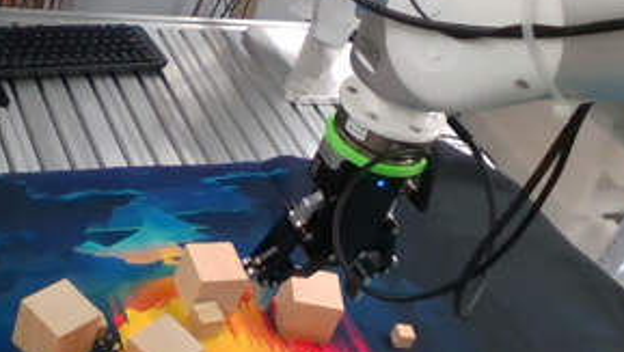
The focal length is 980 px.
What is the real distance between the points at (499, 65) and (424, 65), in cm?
4.9
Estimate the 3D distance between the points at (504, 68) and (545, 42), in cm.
2.9
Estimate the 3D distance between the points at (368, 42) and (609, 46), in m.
0.281
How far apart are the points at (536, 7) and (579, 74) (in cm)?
4.0
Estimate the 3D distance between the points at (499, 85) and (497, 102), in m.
0.019
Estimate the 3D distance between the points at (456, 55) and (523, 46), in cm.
4.1
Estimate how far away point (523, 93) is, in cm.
53.1
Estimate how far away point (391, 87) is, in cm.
73.7
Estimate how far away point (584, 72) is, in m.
0.494
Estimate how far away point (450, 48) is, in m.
0.544
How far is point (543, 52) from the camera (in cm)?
50.5
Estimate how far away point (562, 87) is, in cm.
51.3
